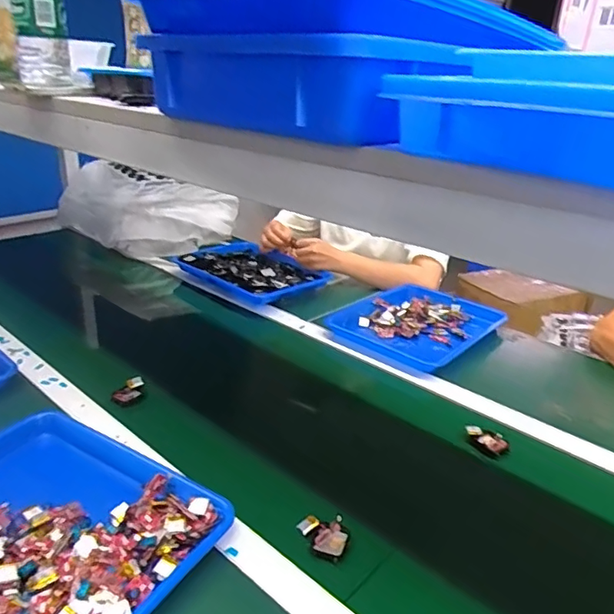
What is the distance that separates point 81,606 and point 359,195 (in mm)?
565

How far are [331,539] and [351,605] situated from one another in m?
0.066

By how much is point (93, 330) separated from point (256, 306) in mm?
822

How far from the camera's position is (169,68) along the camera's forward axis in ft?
1.361

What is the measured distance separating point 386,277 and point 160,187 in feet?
1.910

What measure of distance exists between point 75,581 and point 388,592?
11.81 inches

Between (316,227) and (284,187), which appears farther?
(316,227)

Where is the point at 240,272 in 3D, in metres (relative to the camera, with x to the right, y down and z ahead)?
(-0.148, -0.077, 1.174)

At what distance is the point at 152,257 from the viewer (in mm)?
1316

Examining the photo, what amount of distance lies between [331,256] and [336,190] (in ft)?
1.488

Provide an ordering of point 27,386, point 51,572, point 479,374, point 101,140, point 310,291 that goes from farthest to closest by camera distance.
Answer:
point 310,291 > point 479,374 > point 27,386 > point 101,140 > point 51,572

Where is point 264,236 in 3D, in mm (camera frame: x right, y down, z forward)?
(-97, -162, 1212)

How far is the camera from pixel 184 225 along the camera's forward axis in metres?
1.349

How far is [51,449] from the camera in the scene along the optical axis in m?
0.671

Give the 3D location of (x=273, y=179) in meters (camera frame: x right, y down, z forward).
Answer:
(-0.042, -0.160, 0.665)

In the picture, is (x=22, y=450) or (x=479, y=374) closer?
(x=22, y=450)

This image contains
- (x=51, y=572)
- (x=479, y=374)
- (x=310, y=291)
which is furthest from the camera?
(x=310, y=291)

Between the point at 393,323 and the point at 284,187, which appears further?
the point at 393,323

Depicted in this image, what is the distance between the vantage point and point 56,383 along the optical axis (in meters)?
0.802

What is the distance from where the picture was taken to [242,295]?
1.119m

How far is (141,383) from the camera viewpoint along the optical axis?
797 millimetres

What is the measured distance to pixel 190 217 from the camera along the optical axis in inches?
54.67

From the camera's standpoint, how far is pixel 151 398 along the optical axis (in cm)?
79.8
